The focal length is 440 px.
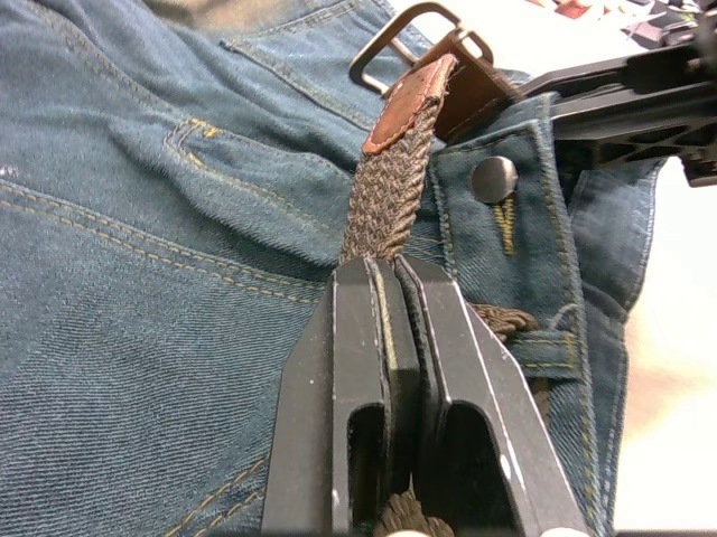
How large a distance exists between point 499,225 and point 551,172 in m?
0.02

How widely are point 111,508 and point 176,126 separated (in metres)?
0.17

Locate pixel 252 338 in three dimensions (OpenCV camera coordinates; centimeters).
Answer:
(-3.5, 2.4, 15.0)

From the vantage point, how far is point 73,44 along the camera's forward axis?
229 millimetres

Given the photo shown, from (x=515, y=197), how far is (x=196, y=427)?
0.404 ft

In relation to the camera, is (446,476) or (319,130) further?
(319,130)

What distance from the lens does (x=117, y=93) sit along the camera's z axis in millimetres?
220

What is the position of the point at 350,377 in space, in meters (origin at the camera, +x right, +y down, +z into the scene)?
(-0.001, 0.015, 0.060)

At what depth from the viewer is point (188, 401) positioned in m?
0.13

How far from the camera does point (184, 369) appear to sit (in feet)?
0.45

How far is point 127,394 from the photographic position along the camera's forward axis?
0.428 feet

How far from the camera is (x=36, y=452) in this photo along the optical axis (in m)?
0.12

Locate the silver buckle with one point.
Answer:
[401, 41]

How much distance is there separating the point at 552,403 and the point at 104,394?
0.426 feet

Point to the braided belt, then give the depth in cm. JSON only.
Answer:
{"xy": [388, 207], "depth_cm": 11.3}

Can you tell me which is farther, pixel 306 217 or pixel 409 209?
pixel 306 217

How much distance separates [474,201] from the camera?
155mm

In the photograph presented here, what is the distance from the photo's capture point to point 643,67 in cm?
15.1

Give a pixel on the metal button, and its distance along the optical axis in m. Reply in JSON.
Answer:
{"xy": [495, 178], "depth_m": 0.149}

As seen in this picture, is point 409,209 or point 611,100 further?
point 611,100
